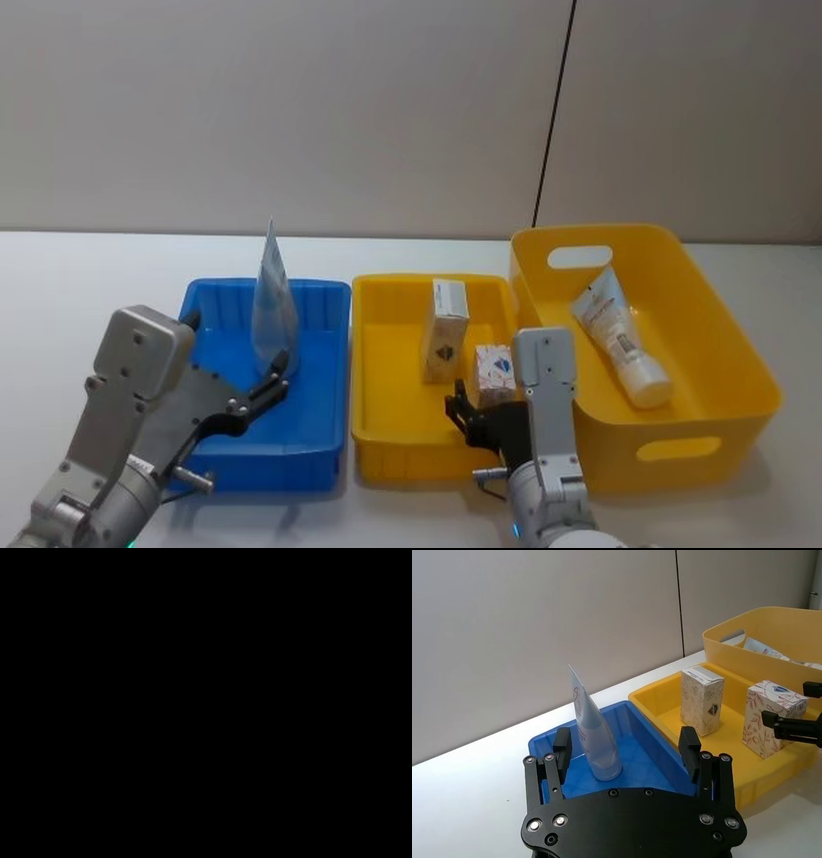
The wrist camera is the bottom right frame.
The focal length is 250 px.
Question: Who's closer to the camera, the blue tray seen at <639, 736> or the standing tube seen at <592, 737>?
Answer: the standing tube

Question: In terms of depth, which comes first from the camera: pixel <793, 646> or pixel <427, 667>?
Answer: pixel <427, 667>

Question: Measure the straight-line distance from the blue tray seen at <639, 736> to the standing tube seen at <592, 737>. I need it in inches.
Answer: 4.4 in

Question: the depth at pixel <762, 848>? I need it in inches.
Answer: 10.6 in

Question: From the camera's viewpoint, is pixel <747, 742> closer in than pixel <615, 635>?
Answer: yes

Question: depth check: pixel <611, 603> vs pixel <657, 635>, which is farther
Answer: pixel <657, 635>

